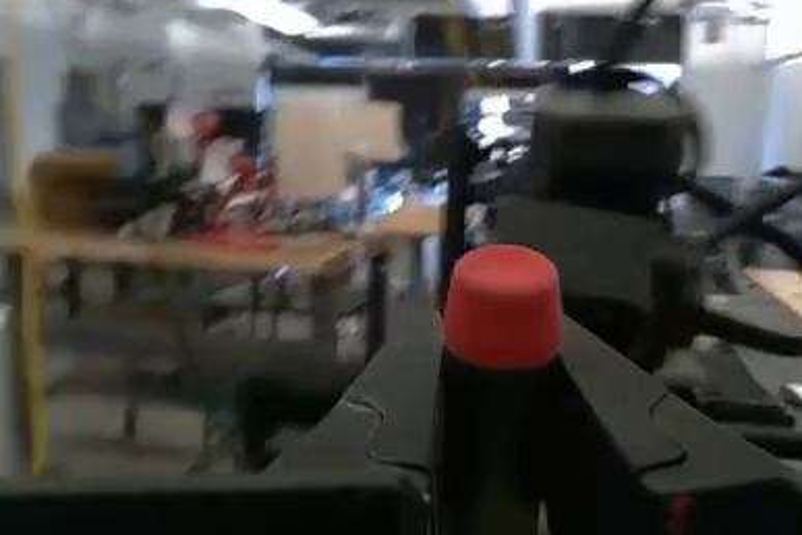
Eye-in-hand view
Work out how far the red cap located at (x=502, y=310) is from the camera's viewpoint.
Somewhere near 0.082 metres.

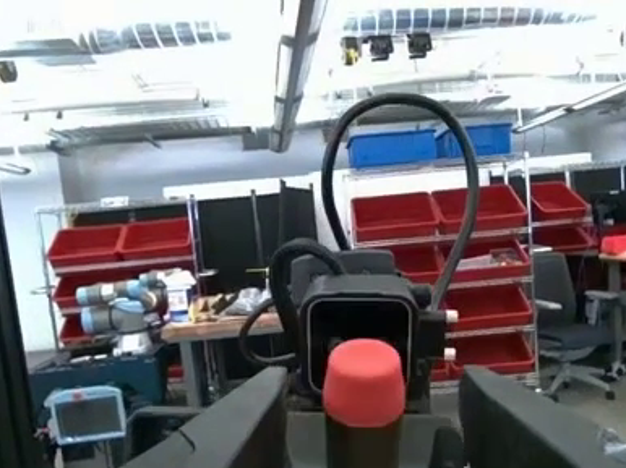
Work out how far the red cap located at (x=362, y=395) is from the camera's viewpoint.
Somewhere near 0.100 metres.

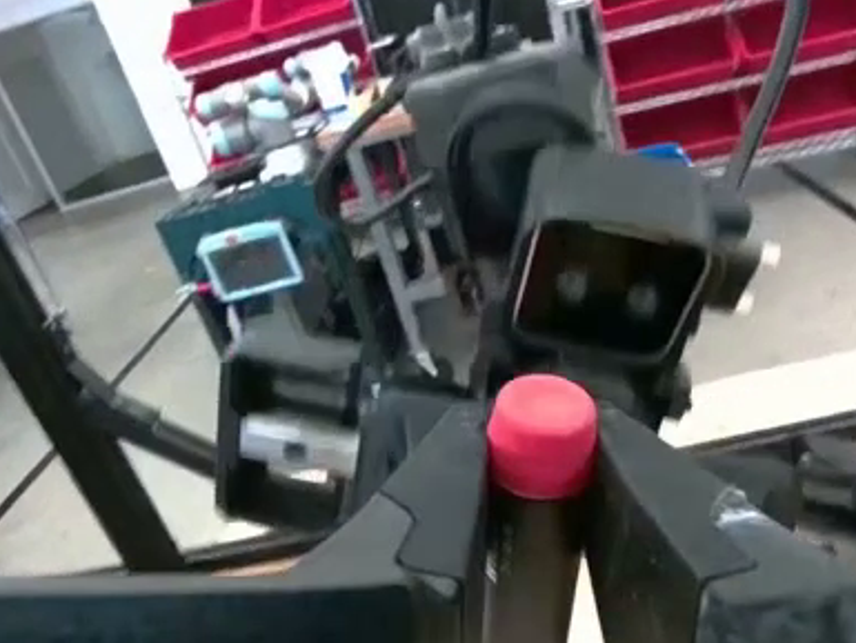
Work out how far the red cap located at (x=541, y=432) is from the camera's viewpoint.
Somewhere near 0.086 metres.

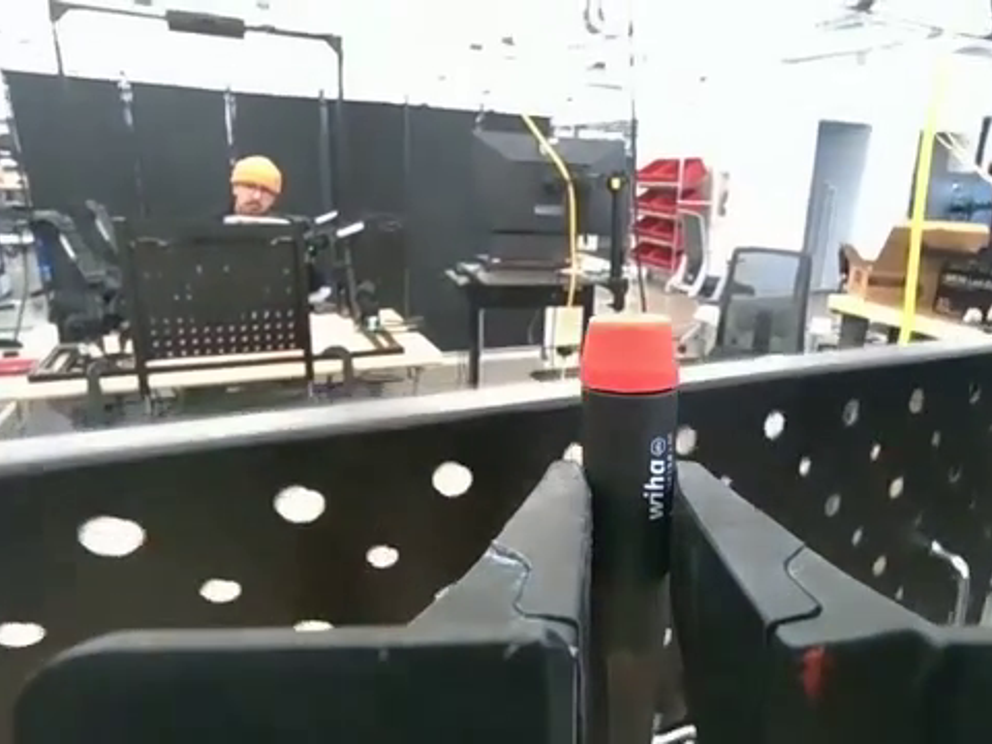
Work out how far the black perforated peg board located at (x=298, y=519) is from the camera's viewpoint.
Somewhere near 0.107 metres.

